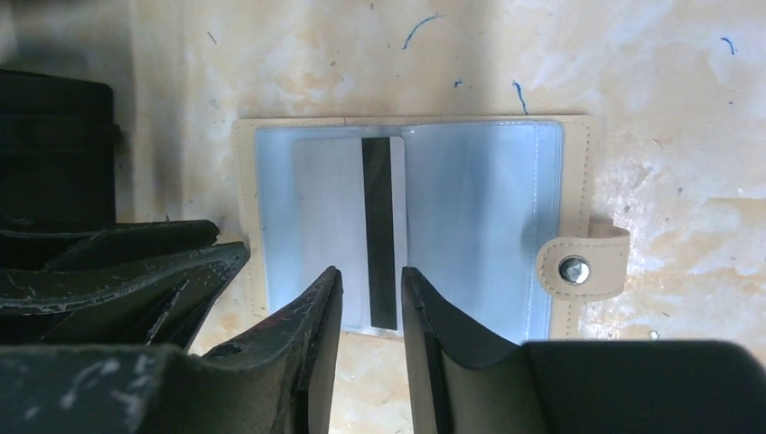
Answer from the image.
how much do we shift the wrist sideways to center the fingers on the beige cover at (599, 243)
Answer: right: 7.8cm
Distance of the beige wallet-style holder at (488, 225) from the gripper fingertips?
Answer: ~5.5cm
